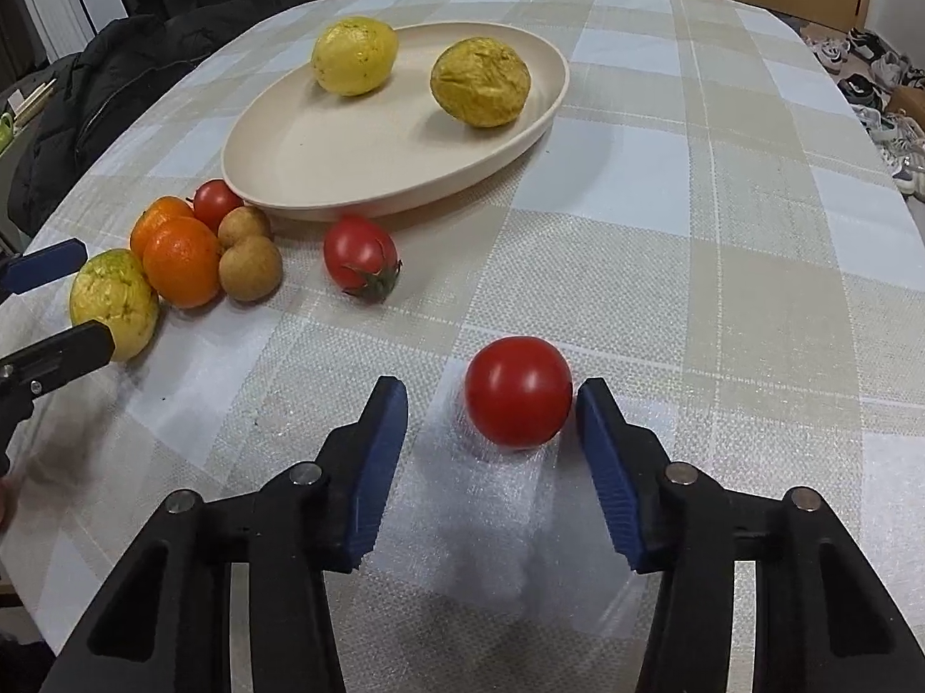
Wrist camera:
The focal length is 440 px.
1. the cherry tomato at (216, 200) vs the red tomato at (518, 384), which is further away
That would be the cherry tomato.
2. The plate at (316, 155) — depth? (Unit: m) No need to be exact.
0.23 m.
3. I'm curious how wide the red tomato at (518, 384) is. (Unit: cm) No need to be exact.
Roughly 3 cm.
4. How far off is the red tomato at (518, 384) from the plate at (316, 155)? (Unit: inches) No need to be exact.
I get 7 in.
